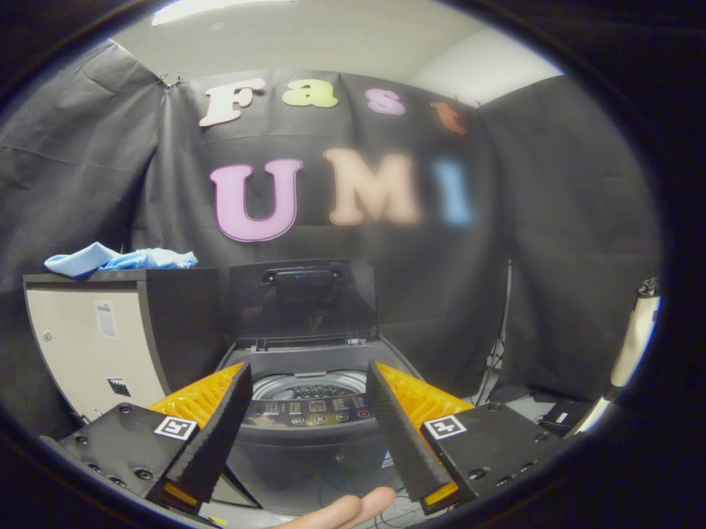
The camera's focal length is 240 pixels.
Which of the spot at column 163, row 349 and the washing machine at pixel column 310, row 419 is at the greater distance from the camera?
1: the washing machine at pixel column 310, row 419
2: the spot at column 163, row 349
1
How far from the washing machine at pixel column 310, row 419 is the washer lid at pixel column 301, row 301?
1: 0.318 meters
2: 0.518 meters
1
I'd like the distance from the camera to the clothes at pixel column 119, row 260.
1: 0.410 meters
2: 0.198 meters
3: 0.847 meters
2
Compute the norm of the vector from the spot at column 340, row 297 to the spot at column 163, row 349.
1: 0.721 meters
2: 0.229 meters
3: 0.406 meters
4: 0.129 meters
3
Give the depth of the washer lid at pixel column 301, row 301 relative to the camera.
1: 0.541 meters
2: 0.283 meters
1
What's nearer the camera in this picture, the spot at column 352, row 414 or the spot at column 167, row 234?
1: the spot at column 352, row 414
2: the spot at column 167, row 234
1
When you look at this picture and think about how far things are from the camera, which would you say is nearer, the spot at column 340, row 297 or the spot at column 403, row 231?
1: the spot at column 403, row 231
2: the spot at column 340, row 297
2
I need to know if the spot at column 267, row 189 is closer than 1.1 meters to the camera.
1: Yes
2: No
1
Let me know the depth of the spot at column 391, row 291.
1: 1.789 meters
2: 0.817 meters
2
